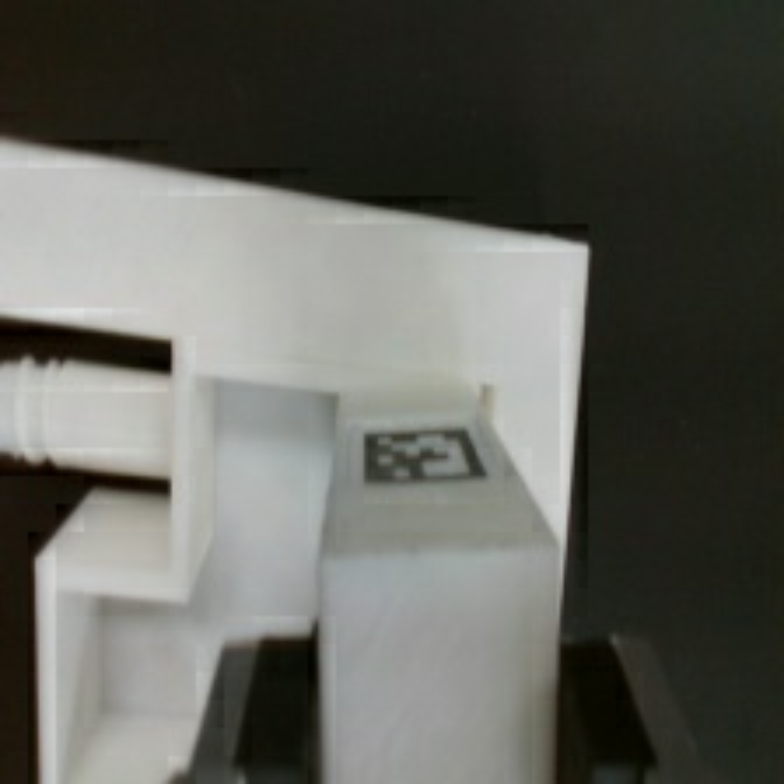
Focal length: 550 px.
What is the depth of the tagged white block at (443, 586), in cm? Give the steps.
Real span ≈ 2.9 cm
Endpoints: (323, 586), (558, 586)
Span in the image = 558 - 323 = 235 px
Distance from the camera = focal length · real span / span in the image = 550 · 2.9 / 235 = 6.8 cm
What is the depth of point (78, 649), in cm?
14.3
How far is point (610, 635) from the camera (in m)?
0.17
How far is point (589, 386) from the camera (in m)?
0.16
